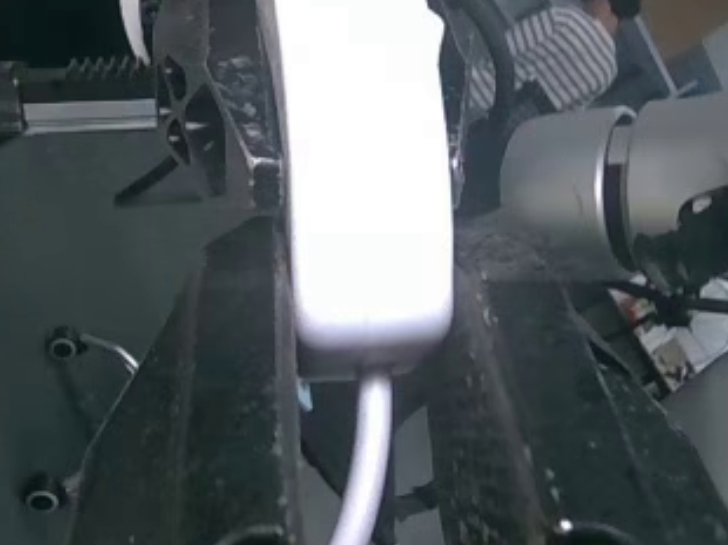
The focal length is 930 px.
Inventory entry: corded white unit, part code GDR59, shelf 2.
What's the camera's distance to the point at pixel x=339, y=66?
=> About 8.2cm.
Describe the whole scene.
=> A white, rounded block with a cord coming out of its lower end sits between the dark jaws of a gripper. Behind it is a grey floor with caster wheels on the left, and silver cylindrical machinery and black cables on the right. Striped fabric shows near the top right.
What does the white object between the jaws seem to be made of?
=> It seems to be made of smooth white plastic.
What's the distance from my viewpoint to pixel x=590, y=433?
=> About 7.0cm.
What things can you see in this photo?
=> There are dark gripper jaws, a white object with a white cord, silver cylindrical robot parts, black cables, some caster wheels and some striped fabric.
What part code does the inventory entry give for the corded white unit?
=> The part code is GDR59.
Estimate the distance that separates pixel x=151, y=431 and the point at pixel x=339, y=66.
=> About 3.6cm.
